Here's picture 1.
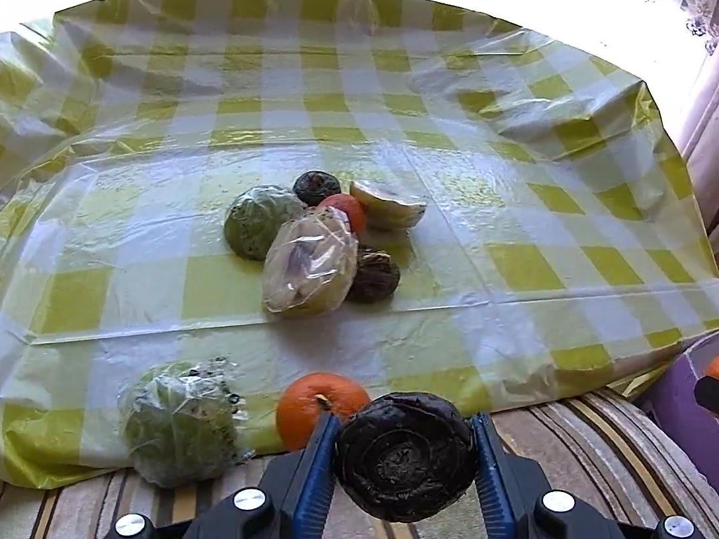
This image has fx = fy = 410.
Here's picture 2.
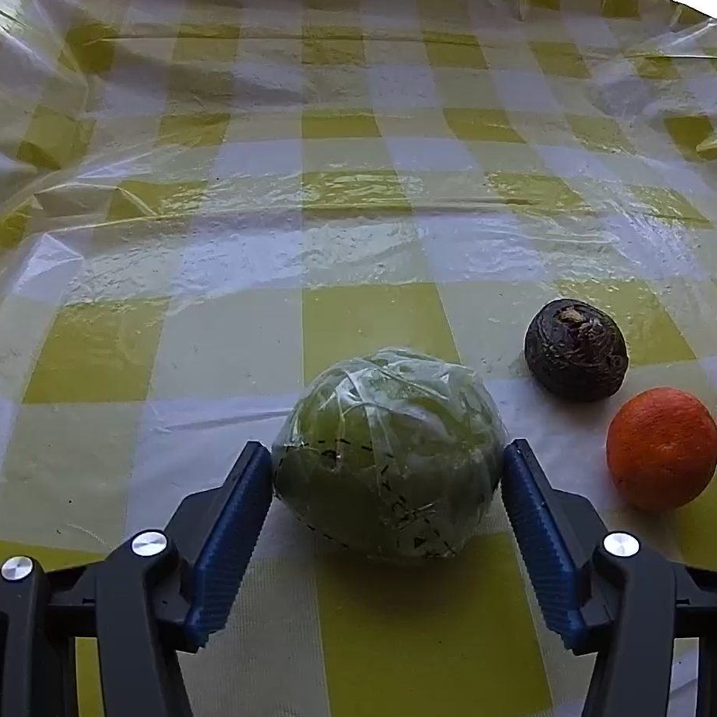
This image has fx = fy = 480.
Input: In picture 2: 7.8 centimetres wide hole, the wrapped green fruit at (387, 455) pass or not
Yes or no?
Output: yes
